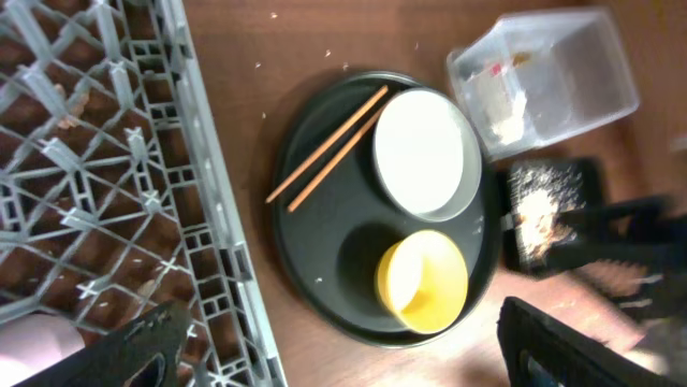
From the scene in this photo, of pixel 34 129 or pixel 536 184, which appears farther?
pixel 536 184

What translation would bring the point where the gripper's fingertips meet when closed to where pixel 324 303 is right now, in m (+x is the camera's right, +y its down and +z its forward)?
(-0.022, 0.094, 0.313)

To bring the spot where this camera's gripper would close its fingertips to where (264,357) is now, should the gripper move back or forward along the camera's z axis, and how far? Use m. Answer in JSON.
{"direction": "forward", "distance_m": 0.201}

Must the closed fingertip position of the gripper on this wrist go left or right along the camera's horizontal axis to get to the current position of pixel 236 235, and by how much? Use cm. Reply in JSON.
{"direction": "left", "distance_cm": 8.6}

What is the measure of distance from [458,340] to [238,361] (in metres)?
0.306

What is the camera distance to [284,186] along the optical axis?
15.28 inches

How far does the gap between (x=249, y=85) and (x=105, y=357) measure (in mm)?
387

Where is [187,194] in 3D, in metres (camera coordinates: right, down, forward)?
(-0.161, 0.000, 0.357)

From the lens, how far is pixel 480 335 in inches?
20.09

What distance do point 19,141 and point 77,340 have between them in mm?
180

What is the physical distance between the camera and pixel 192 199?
359 millimetres

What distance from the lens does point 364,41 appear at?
19.65 inches

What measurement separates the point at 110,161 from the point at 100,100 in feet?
0.218

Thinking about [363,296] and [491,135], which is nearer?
[363,296]

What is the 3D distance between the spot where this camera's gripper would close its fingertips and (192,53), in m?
0.278

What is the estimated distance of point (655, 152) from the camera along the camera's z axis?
2.427 ft

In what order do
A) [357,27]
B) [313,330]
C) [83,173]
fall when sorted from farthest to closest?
1. [357,27]
2. [313,330]
3. [83,173]

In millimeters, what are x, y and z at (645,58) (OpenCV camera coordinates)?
(633, -284, 723)

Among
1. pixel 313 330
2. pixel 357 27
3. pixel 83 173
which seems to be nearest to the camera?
pixel 83 173

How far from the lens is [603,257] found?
0.809 ft

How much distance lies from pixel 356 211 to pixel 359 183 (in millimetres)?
37

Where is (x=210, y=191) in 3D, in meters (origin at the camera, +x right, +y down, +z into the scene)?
(-0.121, -0.002, 0.317)

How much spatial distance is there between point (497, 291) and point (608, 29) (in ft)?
1.657

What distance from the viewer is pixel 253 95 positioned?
413mm

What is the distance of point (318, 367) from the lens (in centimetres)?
39.9

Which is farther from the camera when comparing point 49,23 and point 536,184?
point 536,184

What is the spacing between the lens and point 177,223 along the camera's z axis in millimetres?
341
